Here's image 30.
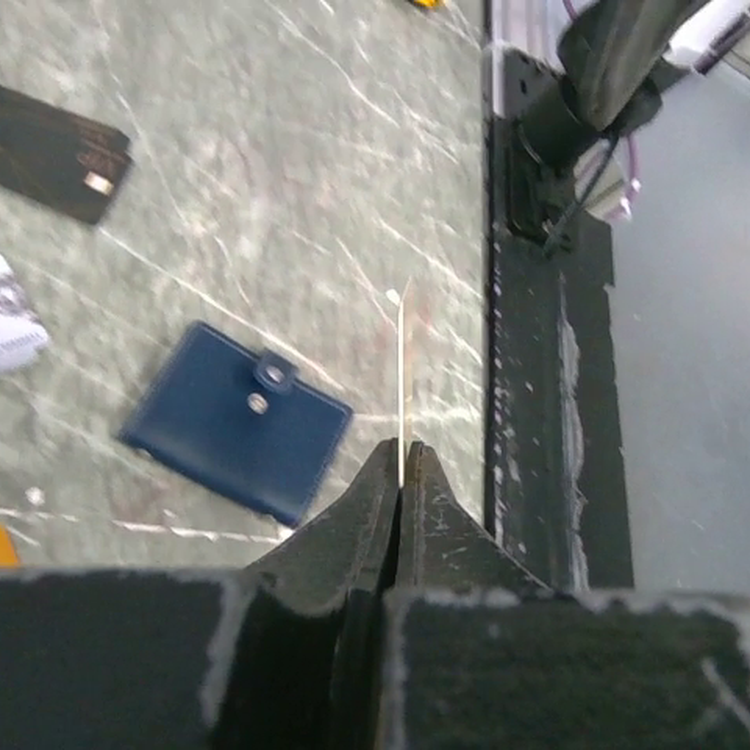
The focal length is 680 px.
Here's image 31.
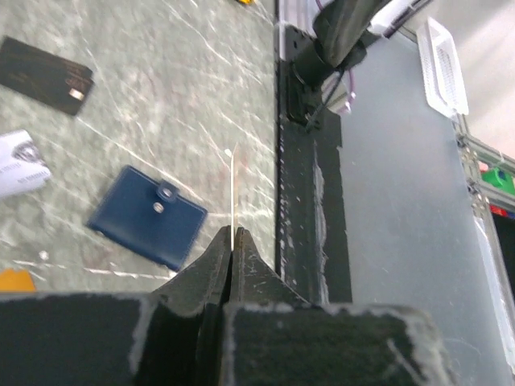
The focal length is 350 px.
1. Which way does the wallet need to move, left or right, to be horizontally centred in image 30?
right
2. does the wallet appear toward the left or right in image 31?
left
